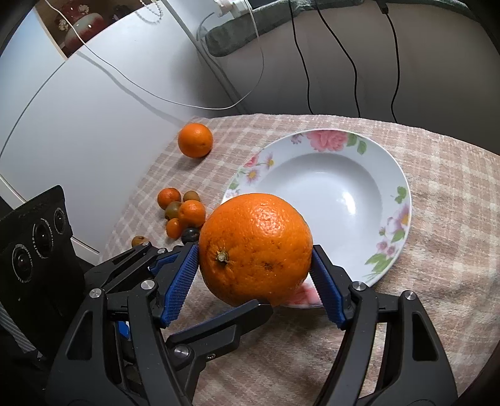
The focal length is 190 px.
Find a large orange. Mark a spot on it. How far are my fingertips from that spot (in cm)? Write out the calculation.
Where the fingertips would meet: pixel (253, 250), depth ~ 12.9 cm
Large orange: pixel (254, 248), depth ~ 9.0 cm
Forward = object depth - fingertip depth = 9.0 - 12.9 = -3.9 cm
Right of the fingertips ~ 0.0 cm
Down from the fingertips ~ -1.2 cm
Total distance = sqrt(forward**2 + right**2 + down**2) = sqrt((-3.9)**2 + 0.0**2 + (-1.2)**2) = 4.1 cm
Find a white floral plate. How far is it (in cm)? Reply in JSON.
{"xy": [343, 193], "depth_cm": 17.1}
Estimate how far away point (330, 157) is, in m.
0.189
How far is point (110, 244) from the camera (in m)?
0.340
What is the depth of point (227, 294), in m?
0.093
